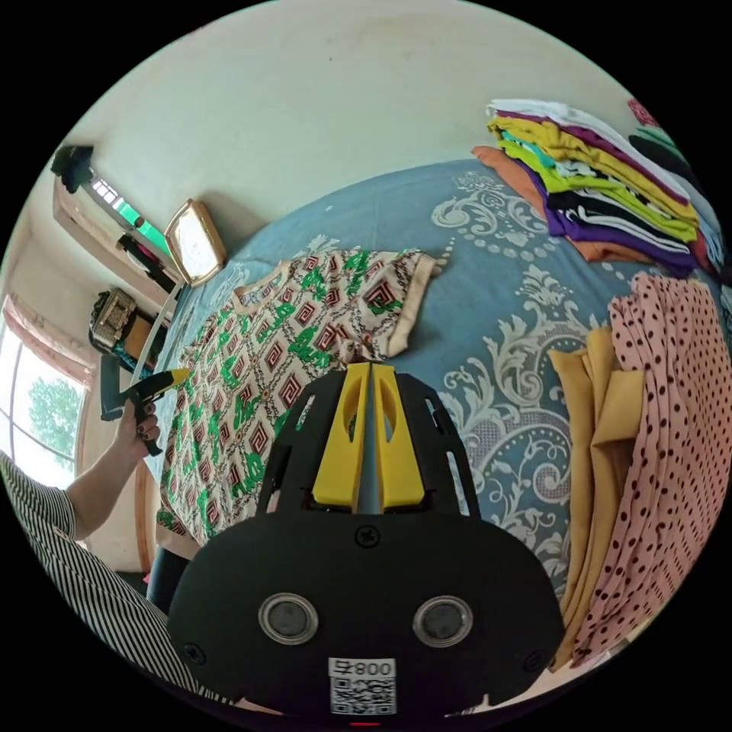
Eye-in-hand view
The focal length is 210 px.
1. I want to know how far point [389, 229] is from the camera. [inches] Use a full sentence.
The camera sees point [389, 229] at a depth of 13.2 inches.
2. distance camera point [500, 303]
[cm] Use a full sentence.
Looking through the camera, point [500, 303] is about 20.3 centimetres away.
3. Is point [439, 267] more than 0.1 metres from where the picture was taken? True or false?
True.
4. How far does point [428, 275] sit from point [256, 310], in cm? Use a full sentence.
The straight-line distance between point [256, 310] and point [428, 275] is 35.5 centimetres.
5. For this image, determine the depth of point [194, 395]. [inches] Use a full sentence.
Seen from the camera, point [194, 395] lies at a depth of 16.2 inches.
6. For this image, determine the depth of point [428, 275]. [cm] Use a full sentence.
Point [428, 275] lies at roughly 25.0 centimetres from the camera.
